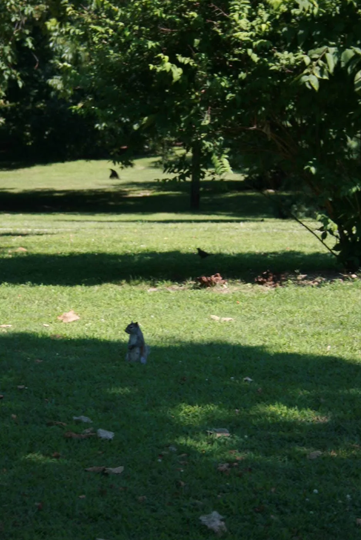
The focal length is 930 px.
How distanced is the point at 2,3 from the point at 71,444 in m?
10.6

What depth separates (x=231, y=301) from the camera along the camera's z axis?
390 inches

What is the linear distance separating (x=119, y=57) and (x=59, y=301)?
326 cm

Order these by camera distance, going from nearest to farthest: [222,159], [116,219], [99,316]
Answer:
[99,316] < [222,159] < [116,219]

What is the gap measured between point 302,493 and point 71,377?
2.49 meters

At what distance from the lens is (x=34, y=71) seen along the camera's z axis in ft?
116

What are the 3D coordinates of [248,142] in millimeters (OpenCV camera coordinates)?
(867, -1643, 11985)

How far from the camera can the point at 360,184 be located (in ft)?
35.3

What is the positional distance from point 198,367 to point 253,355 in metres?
0.60

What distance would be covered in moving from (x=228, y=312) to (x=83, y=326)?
1608 mm

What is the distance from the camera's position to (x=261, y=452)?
4.82 metres

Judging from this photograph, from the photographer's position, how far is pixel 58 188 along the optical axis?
1691 inches

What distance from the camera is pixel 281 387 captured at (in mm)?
6122

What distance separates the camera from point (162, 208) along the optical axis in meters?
34.2

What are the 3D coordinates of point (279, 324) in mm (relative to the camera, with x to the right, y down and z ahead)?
(909, 506, 8552)

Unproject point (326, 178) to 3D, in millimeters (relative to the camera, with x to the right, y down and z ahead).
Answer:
(1697, -1069, 10885)

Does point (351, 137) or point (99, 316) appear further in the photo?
point (351, 137)

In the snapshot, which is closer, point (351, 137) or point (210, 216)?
point (351, 137)

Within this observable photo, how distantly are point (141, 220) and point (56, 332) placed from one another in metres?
19.0

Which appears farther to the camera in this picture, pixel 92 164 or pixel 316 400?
pixel 92 164

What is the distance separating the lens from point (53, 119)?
3750cm

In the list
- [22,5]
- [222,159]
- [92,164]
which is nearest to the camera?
[222,159]

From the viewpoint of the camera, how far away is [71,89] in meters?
13.2
